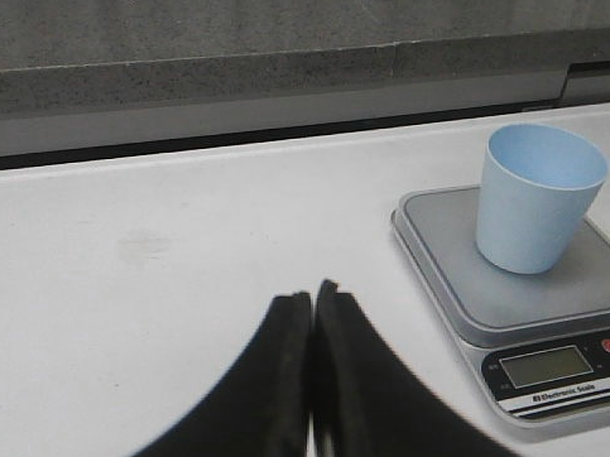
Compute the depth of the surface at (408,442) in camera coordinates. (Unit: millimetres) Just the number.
67

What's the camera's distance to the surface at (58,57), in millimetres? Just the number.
509

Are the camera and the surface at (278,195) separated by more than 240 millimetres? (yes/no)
yes

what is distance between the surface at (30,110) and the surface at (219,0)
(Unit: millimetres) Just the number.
218

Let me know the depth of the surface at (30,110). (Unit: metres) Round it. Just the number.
0.51

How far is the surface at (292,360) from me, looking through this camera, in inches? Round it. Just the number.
3

